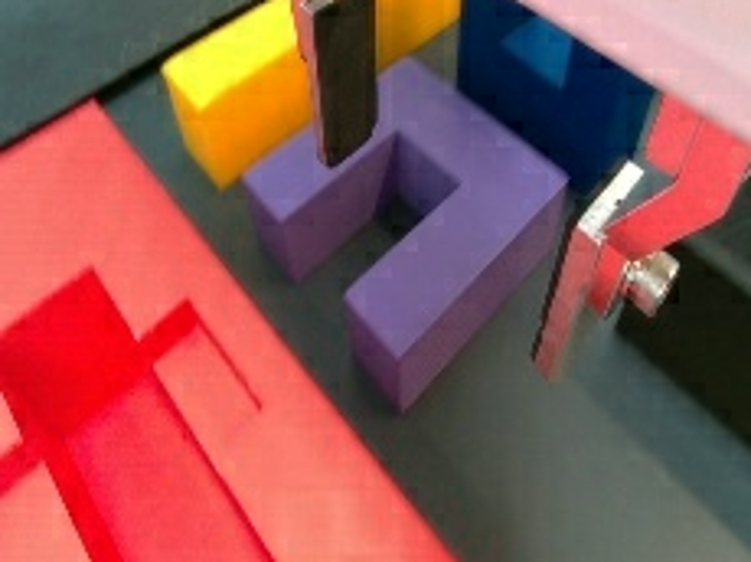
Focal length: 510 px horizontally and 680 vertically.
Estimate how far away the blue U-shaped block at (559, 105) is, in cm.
24.9
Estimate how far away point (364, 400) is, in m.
0.203
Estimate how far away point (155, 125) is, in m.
0.283
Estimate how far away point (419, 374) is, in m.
0.194
